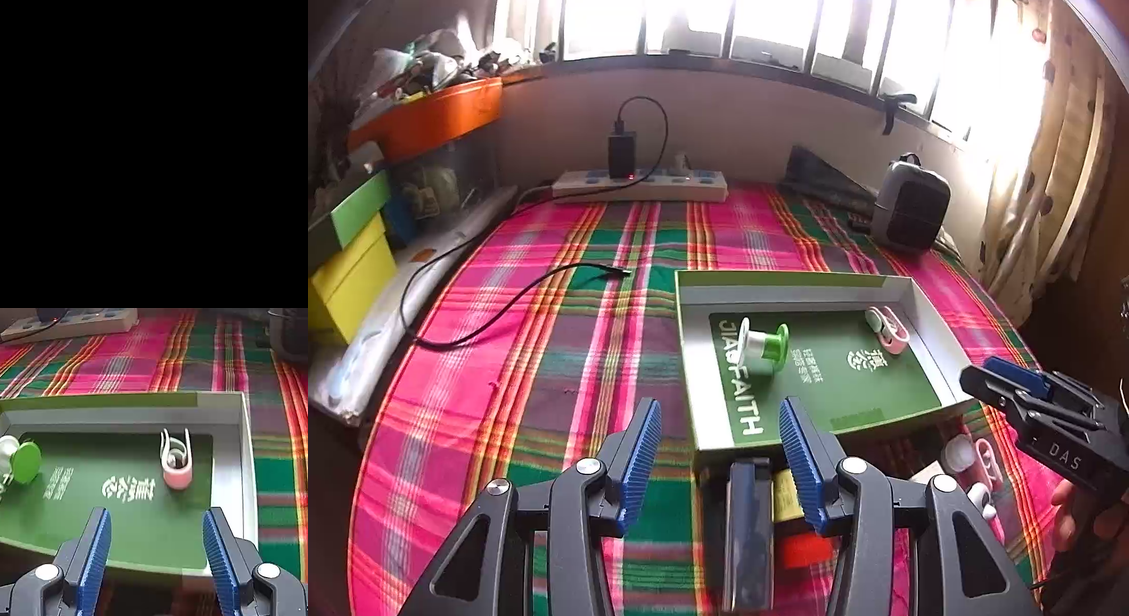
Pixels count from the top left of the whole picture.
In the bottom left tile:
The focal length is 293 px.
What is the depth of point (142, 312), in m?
0.497
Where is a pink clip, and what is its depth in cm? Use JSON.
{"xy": [178, 463], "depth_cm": 21.4}
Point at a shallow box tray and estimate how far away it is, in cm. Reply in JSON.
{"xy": [119, 402], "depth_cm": 25.0}
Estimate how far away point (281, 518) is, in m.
0.182
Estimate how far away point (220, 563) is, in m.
0.088
